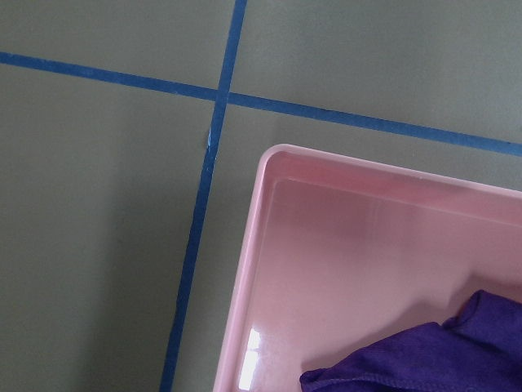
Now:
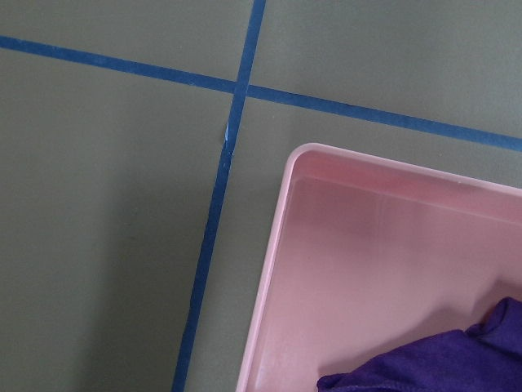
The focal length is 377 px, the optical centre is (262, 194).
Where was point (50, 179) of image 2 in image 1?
[41, 186]
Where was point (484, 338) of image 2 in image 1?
[458, 330]
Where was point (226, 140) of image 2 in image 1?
[209, 145]
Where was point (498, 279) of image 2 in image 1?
[473, 273]
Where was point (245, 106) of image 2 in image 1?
[226, 113]
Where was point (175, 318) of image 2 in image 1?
[162, 318]
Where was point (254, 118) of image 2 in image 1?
[235, 123]
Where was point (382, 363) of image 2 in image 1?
[362, 356]
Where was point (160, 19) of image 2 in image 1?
[144, 32]
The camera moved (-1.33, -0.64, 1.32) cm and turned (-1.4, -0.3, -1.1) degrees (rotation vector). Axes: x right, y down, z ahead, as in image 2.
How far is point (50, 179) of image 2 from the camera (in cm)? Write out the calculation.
Same point in image 1: (41, 186)
Lens distortion: small
Corrected for the turn = (41, 186) rotated by (1.4, 0.3, 1.1) degrees = (44, 173)
Disparity in x = 44 - 50 = -6 px, too small to triangulate
Depth: about 31.4 cm
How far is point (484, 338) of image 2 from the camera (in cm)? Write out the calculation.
Same point in image 1: (458, 330)
Lens distortion: small
Corrected for the turn = (458, 330) rotated by (1.4, 0.3, 1.1) degrees = (456, 324)
Disparity in x = 456 - 484 = -28 px
Pixels from centre = 456 - 262 = 194 px
Depth = (focal length * move right - pixels from centre * move ahead) / disparity = (377 * (-1.33) - 194 * 1.32) / (-28) = (-501.41 - 256.08) / (-28) = -757.49 / (-28) = 27.1 cm
